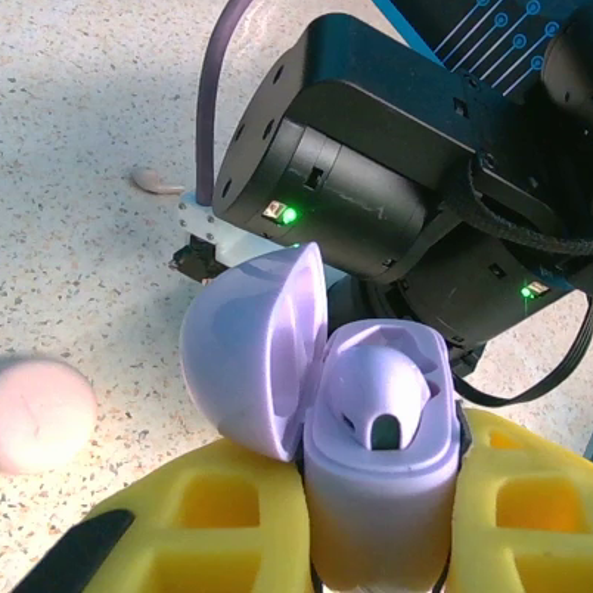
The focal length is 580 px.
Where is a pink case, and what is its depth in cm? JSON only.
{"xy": [28, 410], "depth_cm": 23.7}
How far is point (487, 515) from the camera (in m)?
0.062
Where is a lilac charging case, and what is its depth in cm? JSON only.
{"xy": [370, 512], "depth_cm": 6.7}
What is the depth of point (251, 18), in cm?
55.1
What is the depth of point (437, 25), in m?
0.789
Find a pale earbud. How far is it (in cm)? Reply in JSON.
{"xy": [155, 180], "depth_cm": 36.7}
